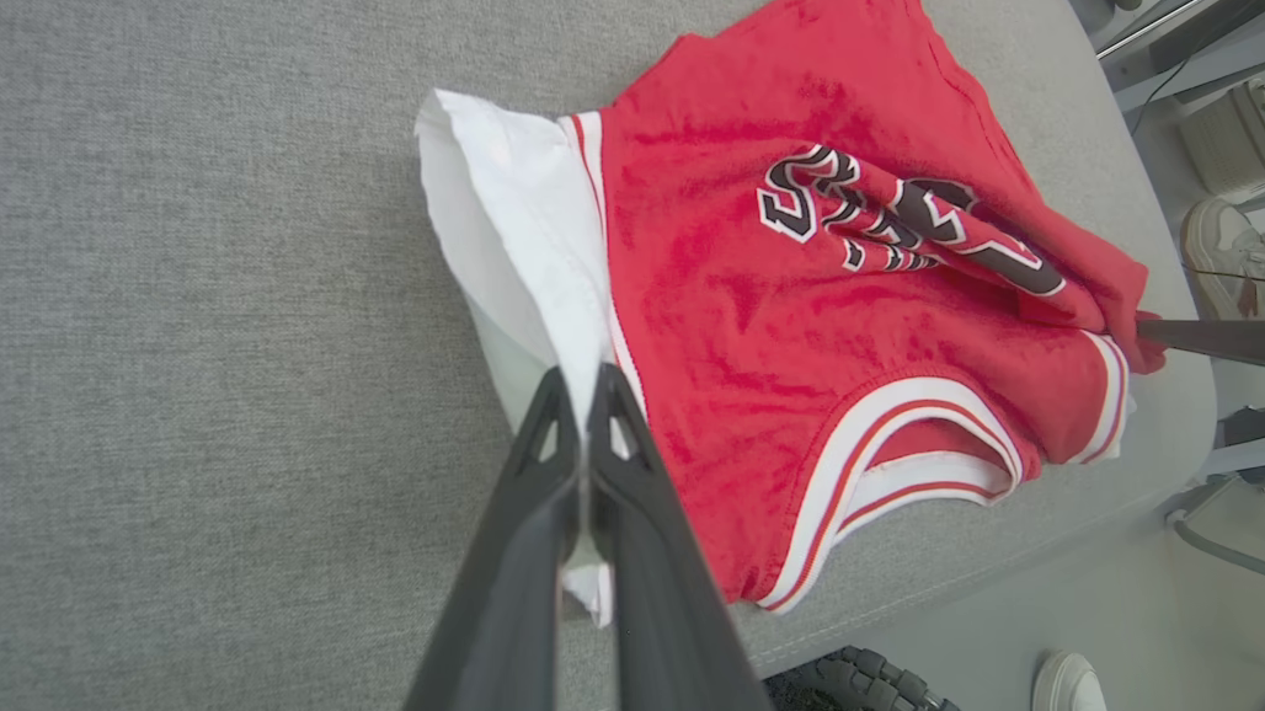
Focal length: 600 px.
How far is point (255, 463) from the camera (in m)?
0.160
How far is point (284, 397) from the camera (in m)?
0.165
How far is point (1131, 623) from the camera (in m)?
0.992
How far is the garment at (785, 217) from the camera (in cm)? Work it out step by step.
Physical size ≈ 23.5 cm
Edges: (681, 38), (949, 496)
Apparent size = √((949 − 681)² + (496 − 38)²) = 531 px
Distance from the camera = focal length × physical size / apparent size = 600 × 23.5 / 531 = 26.6 cm
